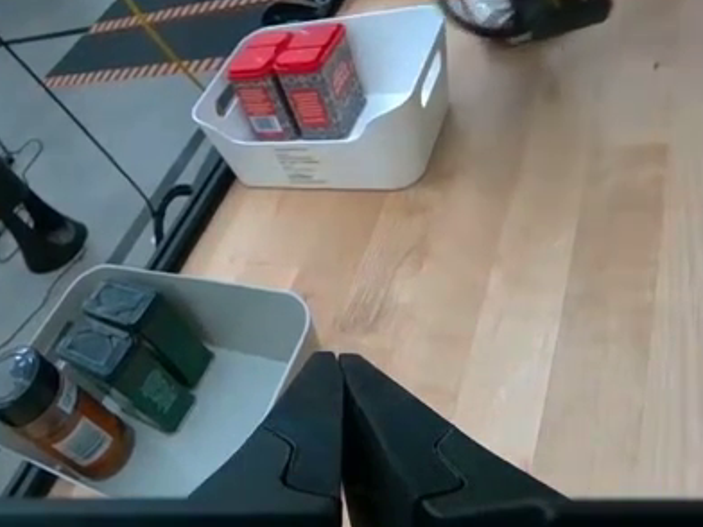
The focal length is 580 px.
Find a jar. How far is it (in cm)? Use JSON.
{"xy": [26, 395], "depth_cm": 32.6}
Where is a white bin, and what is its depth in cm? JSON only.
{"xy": [368, 162], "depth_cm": 44.8}
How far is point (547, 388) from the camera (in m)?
0.33
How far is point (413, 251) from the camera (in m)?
0.42
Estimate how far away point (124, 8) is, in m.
3.37
